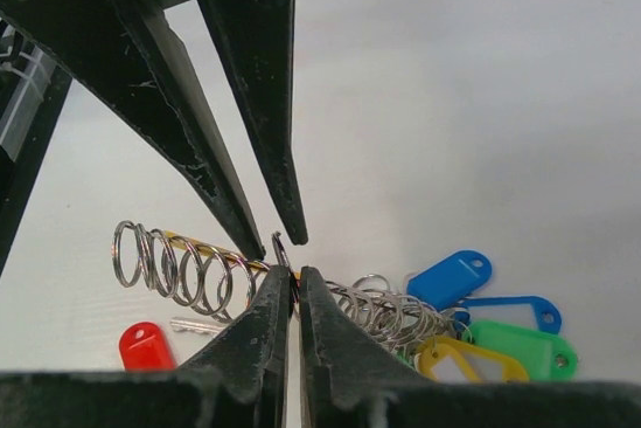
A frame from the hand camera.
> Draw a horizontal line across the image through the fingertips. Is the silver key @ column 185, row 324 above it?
No.
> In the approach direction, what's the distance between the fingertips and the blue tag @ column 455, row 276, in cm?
Roughly 5.6 centimeters.
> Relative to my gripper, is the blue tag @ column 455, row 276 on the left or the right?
Easy: right.
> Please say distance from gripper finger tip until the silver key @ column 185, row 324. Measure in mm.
roughly 131 millimeters
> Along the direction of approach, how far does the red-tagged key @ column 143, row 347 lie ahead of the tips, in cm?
2.8 centimeters from the fingertips.
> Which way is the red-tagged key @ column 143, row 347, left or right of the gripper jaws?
I'm going with left.
